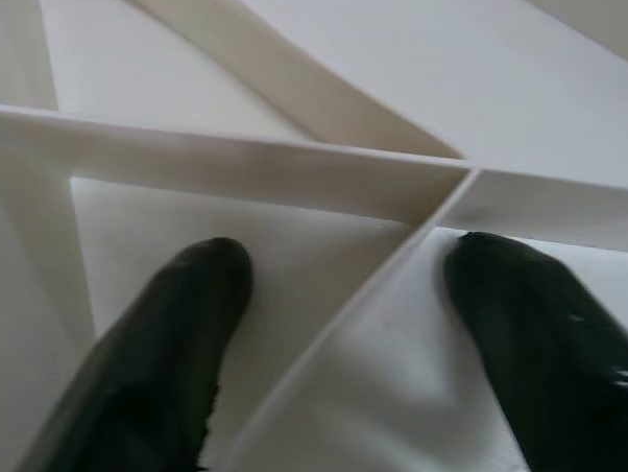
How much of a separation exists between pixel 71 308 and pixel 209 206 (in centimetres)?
4.0

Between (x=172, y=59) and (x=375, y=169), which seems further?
(x=172, y=59)

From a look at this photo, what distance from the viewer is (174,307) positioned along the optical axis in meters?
0.067

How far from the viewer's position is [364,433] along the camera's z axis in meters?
0.092

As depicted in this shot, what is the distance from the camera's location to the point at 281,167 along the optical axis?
8.7 cm

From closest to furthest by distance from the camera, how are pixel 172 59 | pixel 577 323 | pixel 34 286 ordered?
pixel 577 323 → pixel 34 286 → pixel 172 59

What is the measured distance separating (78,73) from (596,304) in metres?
0.144

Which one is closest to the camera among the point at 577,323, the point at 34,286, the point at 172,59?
the point at 577,323

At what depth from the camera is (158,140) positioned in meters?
0.081

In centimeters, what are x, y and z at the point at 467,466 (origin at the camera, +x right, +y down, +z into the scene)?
(3.2, 4.8, 8.9)

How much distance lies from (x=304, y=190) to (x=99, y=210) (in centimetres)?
5.4

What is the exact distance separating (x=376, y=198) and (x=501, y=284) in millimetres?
32

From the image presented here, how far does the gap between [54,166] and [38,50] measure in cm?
4.7

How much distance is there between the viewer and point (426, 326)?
0.099 m

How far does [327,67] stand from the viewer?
0.324 ft

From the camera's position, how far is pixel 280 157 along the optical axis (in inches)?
3.19

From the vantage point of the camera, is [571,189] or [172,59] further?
[172,59]

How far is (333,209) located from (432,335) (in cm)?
3.8

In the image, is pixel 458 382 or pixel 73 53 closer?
pixel 458 382

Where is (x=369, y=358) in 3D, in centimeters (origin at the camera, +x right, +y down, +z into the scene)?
(1.3, 2.8, 9.6)

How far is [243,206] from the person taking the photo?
0.364 ft

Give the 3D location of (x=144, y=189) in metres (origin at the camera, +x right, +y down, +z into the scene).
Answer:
(-0.044, -0.012, 0.111)

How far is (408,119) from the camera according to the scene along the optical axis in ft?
0.288
